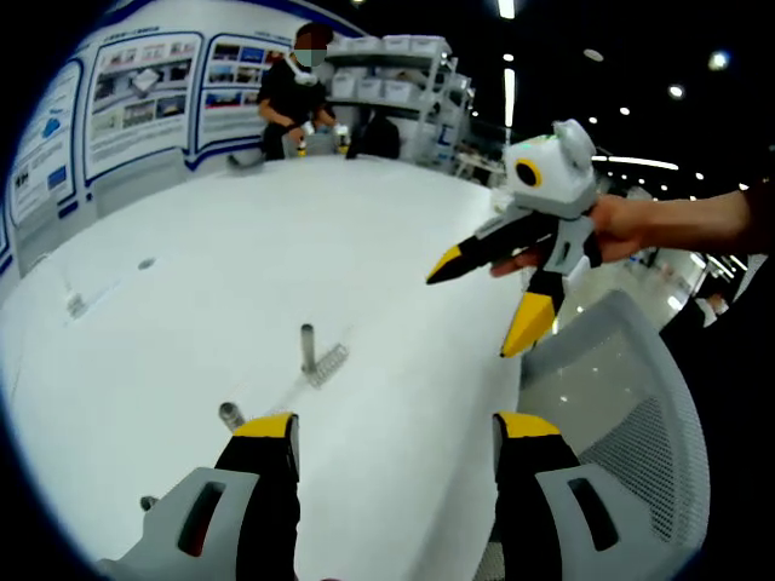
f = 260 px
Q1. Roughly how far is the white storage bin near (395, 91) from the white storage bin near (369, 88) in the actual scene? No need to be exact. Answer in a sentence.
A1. distance from the white storage bin near (395, 91) to the white storage bin near (369, 88) is roughly 28 cm

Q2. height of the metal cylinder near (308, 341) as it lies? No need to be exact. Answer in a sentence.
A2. The metal cylinder near (308, 341) rises 6 cm from the work surface.

